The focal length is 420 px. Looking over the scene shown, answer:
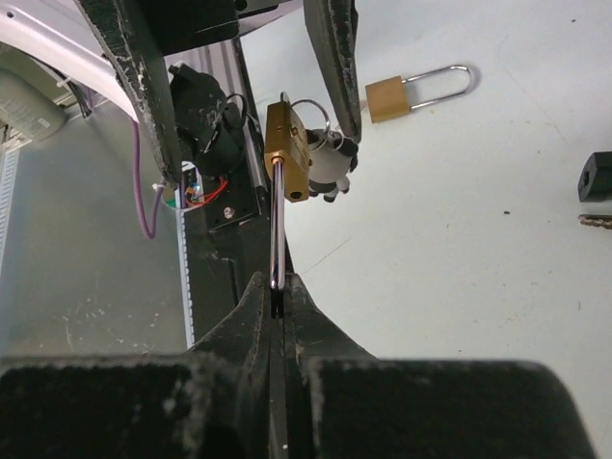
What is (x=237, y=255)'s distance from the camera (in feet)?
1.64

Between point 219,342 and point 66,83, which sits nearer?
point 219,342

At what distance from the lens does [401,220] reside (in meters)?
0.46

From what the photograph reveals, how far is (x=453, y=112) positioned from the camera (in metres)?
0.49

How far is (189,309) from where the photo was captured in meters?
0.49

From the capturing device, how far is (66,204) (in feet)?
2.14

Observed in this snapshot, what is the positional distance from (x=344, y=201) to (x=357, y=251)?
66mm

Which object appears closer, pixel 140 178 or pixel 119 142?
pixel 140 178

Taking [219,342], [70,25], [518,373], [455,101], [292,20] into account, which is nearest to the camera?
[518,373]

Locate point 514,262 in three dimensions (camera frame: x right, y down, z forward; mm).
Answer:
(195, 31, 401)

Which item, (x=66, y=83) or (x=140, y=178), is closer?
(x=140, y=178)

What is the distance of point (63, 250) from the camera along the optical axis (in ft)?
2.00

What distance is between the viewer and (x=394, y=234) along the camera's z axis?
45.2 cm

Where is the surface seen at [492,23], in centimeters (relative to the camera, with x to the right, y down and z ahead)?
(23.0, -25.4, 52.4)

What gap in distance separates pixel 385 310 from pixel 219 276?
20.0cm

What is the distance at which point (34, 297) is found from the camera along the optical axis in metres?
0.59

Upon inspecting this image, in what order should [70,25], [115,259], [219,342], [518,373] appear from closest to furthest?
[518,373], [219,342], [70,25], [115,259]

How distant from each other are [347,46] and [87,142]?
69.5cm

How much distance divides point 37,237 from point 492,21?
0.73 metres

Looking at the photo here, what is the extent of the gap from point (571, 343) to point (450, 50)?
0.36 m

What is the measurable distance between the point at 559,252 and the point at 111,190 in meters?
0.59

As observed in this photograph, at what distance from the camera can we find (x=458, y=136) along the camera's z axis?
1.560ft

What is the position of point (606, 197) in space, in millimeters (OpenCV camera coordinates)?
(268, -29, 384)
